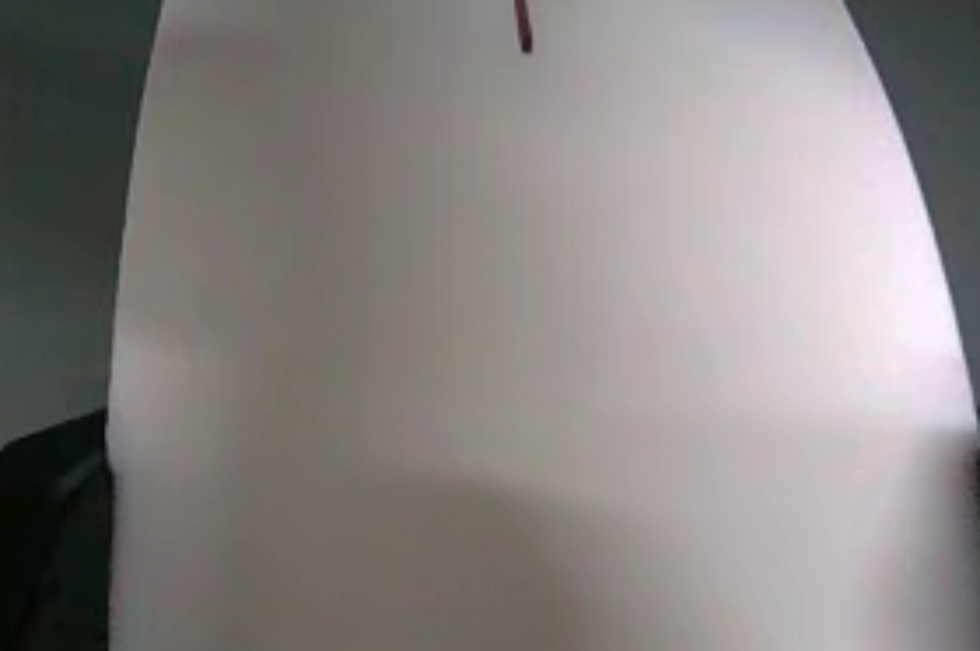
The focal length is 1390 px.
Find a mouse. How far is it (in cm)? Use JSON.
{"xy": [554, 589], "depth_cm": 7.9}
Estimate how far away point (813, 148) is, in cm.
10.3
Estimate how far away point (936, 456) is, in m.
0.087
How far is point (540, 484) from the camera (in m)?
0.082
